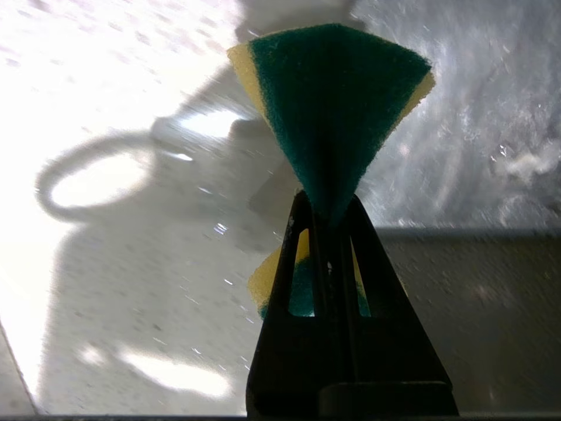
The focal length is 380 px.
### How far into the scene is point x=491, y=75, counting from the camera?
(A) 16 cm
(B) 47 cm
(C) 33 cm
(D) 23 cm
C

### How far is point x=371, y=23 from me, looking through this camera?
(A) 31 cm
(B) 15 cm
A

### Estimate the distance from the camera to point x=99, y=321.
(A) 9 cm
(B) 18 cm
(C) 70 cm
(D) 35 cm
B

